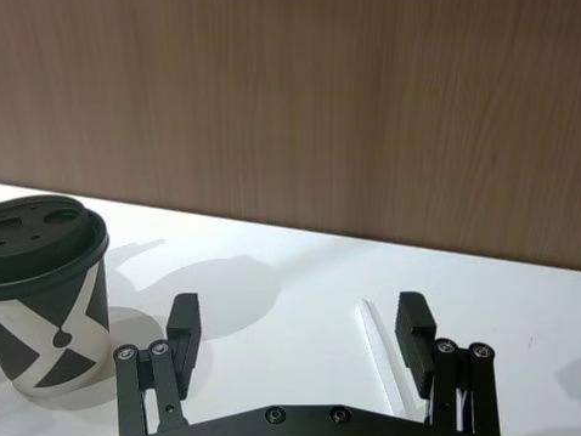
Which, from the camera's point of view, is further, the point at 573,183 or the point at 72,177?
the point at 72,177

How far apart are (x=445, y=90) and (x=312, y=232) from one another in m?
0.175

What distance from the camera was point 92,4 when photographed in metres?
0.412

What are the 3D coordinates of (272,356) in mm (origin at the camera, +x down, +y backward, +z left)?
(94, -326, 12)

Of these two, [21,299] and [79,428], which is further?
[79,428]

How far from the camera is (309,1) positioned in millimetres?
361

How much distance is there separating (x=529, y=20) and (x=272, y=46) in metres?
0.187

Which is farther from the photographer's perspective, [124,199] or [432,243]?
[124,199]

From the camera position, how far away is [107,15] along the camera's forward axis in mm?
413

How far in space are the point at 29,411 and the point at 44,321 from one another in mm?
70

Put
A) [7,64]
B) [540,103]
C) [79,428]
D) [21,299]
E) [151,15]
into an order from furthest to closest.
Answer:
[7,64] → [151,15] → [540,103] → [79,428] → [21,299]

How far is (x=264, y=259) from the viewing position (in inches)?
16.66

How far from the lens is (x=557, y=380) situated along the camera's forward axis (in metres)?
0.316

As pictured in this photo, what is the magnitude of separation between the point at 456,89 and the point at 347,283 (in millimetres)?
173

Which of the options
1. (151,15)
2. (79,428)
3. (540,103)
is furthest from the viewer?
(151,15)

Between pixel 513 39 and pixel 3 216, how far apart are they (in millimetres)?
352

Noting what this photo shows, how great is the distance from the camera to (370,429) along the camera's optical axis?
11.1 cm

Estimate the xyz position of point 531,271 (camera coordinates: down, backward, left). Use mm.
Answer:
(45, -411, -203)

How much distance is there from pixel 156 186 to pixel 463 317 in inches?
12.47

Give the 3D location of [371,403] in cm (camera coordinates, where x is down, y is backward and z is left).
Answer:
(11.4, -29.7, -4.9)

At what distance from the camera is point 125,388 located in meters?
0.138

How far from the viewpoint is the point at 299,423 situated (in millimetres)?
113

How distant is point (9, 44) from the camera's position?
45.7 cm
